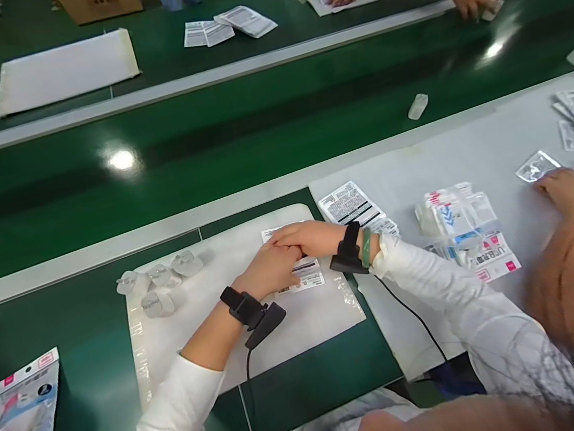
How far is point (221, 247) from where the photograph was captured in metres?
0.50

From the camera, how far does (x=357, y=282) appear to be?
0.46m

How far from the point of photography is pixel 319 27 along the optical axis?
107.3 cm

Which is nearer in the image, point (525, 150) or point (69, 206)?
point (525, 150)

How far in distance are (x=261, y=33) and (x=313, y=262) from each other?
31.23 inches

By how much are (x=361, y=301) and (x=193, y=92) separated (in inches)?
29.91

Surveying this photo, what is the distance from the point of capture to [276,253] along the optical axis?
1.369 ft

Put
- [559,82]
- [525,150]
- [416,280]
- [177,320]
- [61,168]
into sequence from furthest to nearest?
[61,168]
[559,82]
[525,150]
[177,320]
[416,280]

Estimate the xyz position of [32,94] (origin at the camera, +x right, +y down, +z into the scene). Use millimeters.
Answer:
(-745, -356, 706)

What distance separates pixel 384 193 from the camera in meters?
0.55

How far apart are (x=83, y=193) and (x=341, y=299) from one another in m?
0.99

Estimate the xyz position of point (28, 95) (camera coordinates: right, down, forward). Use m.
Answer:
(-0.753, -0.351, 0.701)

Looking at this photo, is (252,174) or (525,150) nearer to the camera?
(525,150)

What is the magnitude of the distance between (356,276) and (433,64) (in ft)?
2.54

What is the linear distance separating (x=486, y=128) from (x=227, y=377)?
31.13 inches

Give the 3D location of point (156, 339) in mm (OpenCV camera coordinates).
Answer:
(-233, 221, 430)

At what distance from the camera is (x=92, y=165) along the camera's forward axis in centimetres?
88.5

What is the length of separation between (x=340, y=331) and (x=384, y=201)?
29.4cm

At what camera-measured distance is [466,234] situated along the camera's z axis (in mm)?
418

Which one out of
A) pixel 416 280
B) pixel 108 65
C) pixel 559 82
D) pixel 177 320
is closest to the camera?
pixel 416 280

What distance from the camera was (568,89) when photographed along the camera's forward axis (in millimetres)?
604

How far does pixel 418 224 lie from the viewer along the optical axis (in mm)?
489

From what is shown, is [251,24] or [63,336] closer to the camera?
[63,336]
